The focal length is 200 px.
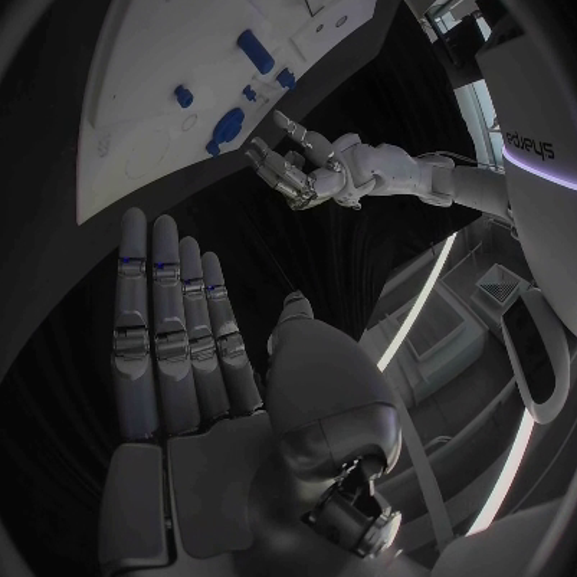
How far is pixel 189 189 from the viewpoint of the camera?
0.37 m

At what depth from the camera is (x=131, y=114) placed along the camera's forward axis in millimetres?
91

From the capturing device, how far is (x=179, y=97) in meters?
0.12

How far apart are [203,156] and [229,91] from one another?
0.13 meters

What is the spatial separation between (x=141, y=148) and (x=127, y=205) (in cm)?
9.7

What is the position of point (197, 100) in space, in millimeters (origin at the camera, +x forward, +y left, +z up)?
(156, 91, 164)

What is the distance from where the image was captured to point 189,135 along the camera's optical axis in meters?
0.21

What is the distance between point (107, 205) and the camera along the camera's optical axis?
149mm

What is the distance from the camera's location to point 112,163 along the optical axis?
11.9cm

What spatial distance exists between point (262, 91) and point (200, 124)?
125 millimetres

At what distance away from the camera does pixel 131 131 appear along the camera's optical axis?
115 mm

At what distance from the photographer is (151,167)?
0.19 meters

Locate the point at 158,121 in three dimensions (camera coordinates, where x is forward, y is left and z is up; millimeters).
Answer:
(138, 123, 136)

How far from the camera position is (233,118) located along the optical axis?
251 mm

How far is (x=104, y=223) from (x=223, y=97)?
0.20m

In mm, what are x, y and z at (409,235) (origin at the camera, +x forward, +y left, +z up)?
(1564, -1098, 391)
